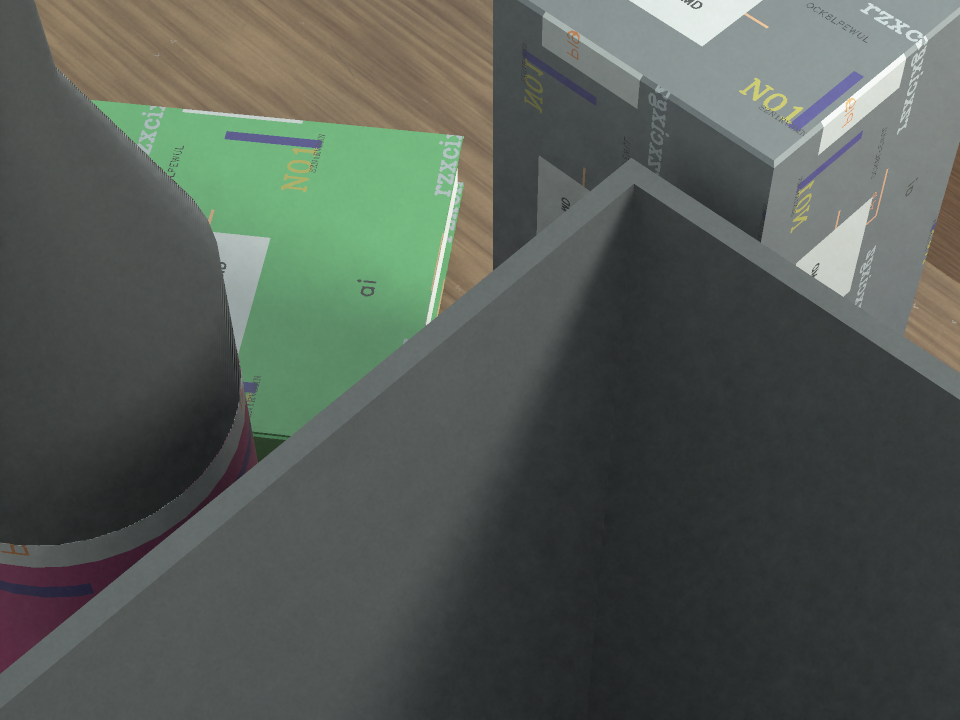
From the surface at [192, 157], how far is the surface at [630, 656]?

24.3 centimeters.

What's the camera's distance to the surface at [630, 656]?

45.7 centimeters.

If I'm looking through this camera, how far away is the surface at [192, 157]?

60.5 centimeters.

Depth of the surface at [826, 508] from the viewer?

35.1 centimeters.

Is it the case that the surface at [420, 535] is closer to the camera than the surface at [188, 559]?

No.

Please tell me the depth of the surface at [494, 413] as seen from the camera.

34.2 centimeters.

